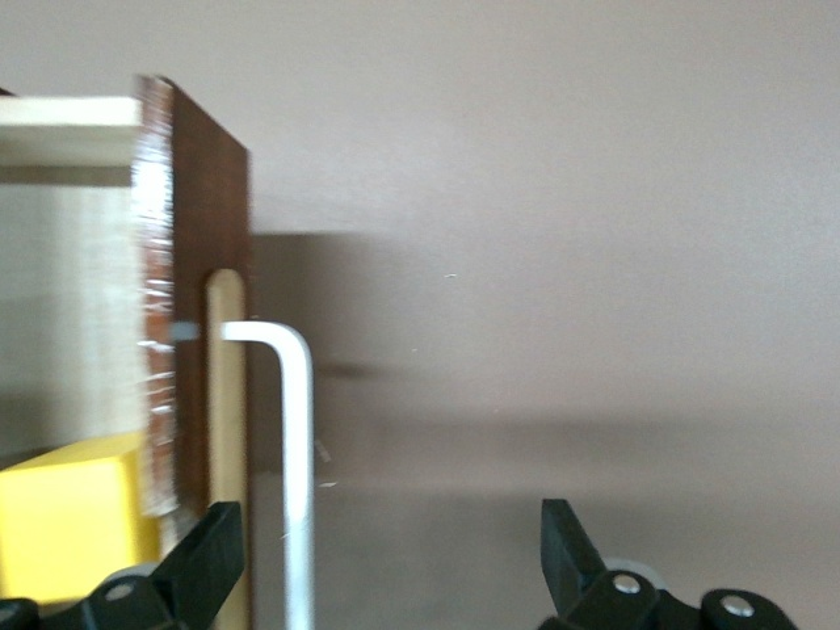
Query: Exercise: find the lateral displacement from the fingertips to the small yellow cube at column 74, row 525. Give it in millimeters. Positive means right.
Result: -114
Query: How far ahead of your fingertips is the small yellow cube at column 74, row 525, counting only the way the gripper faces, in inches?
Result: 0.5
